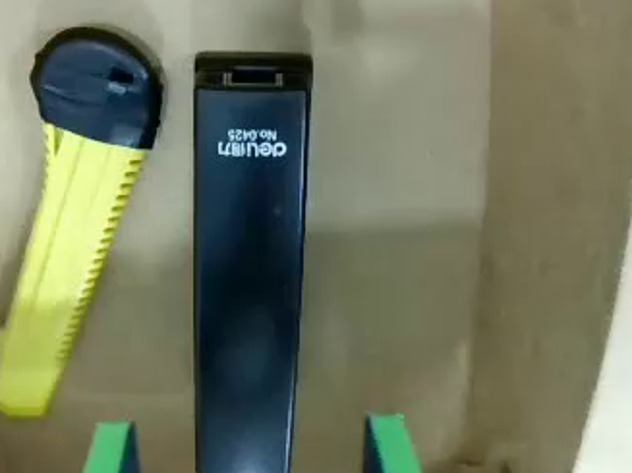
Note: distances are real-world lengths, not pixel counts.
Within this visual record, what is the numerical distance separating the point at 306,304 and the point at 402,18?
96 mm

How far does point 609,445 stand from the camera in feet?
0.508

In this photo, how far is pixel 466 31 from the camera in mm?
192

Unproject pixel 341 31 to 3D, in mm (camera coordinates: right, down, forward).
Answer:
(8, -57, 189)

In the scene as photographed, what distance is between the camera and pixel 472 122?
205 mm

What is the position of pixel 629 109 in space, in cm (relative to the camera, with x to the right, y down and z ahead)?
(6.0, -2.4, 12.4)

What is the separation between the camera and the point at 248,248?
17.6cm

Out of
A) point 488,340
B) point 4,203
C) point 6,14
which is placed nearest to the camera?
point 6,14

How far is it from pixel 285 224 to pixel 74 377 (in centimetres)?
11.3

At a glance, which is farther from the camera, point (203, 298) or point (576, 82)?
point (203, 298)

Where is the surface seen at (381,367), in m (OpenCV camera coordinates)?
(0.024, 0.046, 0.244)

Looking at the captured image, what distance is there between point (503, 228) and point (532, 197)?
0.025 m

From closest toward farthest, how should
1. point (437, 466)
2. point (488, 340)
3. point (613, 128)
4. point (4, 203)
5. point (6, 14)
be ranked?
point (613, 128) → point (6, 14) → point (4, 203) → point (488, 340) → point (437, 466)

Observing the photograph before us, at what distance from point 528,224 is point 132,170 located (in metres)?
0.111

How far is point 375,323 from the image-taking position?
0.235m

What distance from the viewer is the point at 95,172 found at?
0.189 m

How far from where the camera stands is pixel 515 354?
0.202m

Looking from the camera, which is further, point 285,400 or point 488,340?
point 488,340

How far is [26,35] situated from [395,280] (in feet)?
0.450

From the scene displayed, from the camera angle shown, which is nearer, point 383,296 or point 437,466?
point 383,296

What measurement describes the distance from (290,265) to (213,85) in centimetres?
5.0

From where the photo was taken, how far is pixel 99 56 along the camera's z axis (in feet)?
0.576

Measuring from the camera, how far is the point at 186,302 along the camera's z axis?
226 millimetres
